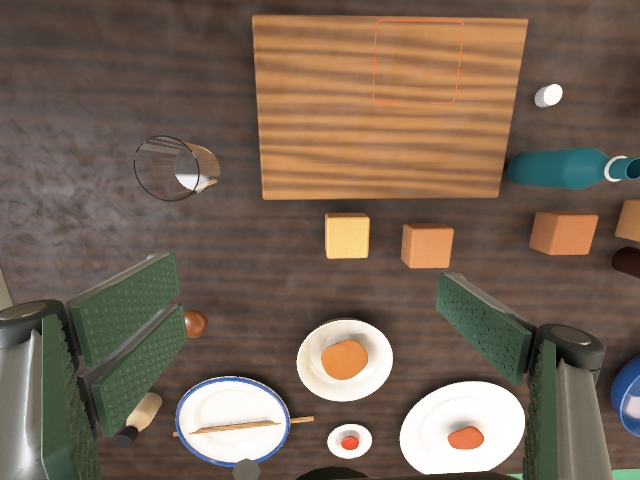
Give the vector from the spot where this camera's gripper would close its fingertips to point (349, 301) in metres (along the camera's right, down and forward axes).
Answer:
(0.062, 0.085, 0.346)

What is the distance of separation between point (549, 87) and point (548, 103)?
23 millimetres

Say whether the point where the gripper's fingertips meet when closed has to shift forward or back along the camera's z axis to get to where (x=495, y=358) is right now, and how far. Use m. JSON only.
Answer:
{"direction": "back", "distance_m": 0.049}

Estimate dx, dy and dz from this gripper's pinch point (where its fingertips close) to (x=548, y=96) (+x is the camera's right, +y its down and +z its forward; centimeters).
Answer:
(36.2, -25.9, 24.4)

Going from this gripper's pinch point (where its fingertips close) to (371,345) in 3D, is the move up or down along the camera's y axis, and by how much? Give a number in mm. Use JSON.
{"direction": "down", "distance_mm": 175}

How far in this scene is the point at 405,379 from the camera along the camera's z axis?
0.572 meters

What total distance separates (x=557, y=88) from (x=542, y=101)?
0.96 inches

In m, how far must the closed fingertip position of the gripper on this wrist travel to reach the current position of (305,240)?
0.313

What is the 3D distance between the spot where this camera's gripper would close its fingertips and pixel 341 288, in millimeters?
346

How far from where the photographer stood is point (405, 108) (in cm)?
41.0

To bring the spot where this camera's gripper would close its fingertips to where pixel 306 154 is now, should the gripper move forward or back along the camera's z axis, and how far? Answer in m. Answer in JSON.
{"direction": "forward", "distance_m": 0.250}

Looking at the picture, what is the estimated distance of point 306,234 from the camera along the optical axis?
48.0 cm

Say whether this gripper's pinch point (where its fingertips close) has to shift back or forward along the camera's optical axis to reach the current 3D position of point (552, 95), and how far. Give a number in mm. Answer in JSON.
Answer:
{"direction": "forward", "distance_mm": 244}

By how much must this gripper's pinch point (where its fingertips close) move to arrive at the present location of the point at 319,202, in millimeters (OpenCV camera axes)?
(4, -100, 293)

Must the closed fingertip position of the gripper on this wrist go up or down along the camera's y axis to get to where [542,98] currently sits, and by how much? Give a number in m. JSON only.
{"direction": "up", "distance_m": 0.257}

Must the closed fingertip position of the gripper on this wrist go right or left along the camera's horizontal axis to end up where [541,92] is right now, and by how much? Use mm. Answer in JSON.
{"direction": "right", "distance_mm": 355}

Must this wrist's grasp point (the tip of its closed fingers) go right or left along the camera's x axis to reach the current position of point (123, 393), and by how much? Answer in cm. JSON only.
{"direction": "left", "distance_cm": 8.1}

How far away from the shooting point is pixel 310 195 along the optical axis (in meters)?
0.440

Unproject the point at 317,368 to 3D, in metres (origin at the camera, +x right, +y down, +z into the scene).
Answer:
(-0.005, 0.259, 0.538)

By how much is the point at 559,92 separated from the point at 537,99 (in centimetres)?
2.7
